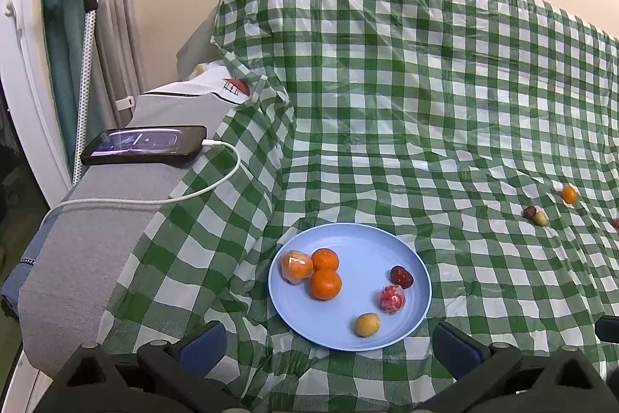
[request] If the large orange at pixel <325, 283> and the smartphone traded places in a tray, with the large orange at pixel <325, 283> moving to where the smartphone is, which way in the image would the large orange at pixel <325, 283> move, left or right? Answer in JSON.
[reply] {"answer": "left"}
[request] If the smartphone were stacked directly on top of the large orange at pixel <325, 283>, which way would the smartphone have to shift sideways in the image: right or left? Answer in JSON.
[reply] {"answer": "right"}
[request] If someone subtracted the length of the light blue plate at pixel <368, 252> from the length of the large orange at pixel <325, 283> and got a positive number, did they make an error? Answer in JSON.
[reply] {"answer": "yes"}
[request] Would someone be mistaken to describe the large orange at pixel <325, 283> as smaller than the light blue plate at pixel <368, 252>? Answer in JSON.
[reply] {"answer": "no"}
